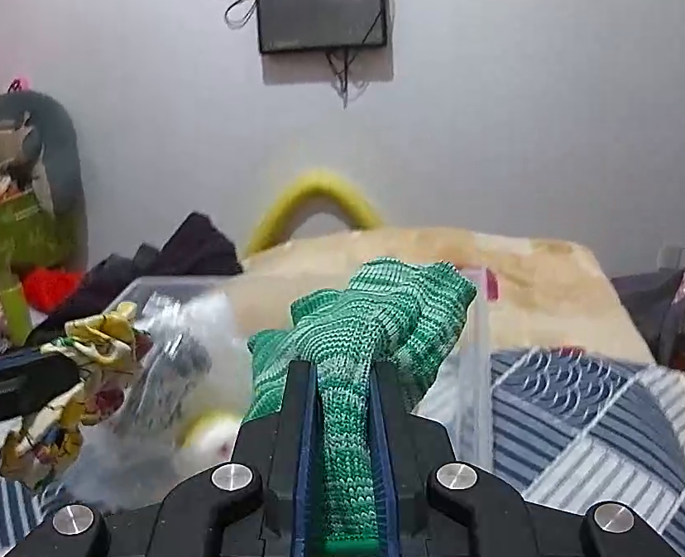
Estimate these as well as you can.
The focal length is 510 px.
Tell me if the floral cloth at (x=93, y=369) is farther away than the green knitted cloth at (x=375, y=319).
yes
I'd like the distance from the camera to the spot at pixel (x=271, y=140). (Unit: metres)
Around 1.63 metres.
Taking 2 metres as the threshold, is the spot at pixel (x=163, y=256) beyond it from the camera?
no
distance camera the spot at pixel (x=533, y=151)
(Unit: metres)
1.54 metres from the camera.
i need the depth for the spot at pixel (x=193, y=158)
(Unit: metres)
Depth: 1.68 metres.
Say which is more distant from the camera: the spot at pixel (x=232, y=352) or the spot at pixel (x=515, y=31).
The spot at pixel (x=515, y=31) is deeper.
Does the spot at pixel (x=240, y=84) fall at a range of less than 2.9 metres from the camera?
yes
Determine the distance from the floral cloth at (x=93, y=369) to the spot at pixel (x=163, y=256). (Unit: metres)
~0.89 metres
